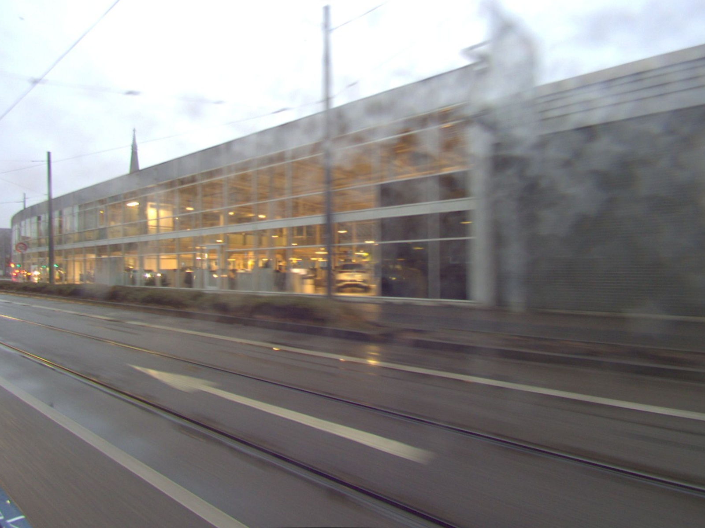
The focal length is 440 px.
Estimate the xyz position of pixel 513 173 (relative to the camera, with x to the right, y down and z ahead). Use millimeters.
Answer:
(4212, -2319, 11810)

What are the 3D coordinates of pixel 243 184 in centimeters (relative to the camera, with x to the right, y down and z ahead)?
(-673, -475, 2651)

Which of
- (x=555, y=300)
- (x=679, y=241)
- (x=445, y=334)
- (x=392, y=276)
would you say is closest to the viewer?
(x=445, y=334)

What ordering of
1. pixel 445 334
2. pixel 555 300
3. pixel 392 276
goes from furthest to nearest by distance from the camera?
pixel 392 276 > pixel 555 300 > pixel 445 334

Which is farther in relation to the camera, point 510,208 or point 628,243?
point 510,208

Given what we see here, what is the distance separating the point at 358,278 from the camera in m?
23.3

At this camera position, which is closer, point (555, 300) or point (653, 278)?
point (653, 278)

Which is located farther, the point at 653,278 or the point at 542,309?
the point at 542,309

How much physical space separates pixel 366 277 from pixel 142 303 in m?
11.3

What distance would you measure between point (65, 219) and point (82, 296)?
1782cm

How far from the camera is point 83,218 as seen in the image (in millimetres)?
31104

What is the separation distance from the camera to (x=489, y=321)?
33.9 feet

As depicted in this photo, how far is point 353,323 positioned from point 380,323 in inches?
34.1

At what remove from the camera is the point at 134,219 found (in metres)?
29.8

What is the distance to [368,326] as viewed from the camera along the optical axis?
9813 mm

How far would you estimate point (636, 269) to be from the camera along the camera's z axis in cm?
1069

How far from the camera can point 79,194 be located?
1244 inches

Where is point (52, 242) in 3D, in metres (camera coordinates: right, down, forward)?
(-24.79, -1.72, 34.99)

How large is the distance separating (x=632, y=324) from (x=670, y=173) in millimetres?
3422

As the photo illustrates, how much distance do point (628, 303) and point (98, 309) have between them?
56.0 ft

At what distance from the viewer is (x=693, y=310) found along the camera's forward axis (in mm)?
10064

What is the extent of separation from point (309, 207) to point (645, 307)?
28064mm

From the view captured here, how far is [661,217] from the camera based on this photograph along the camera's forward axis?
10.4 meters
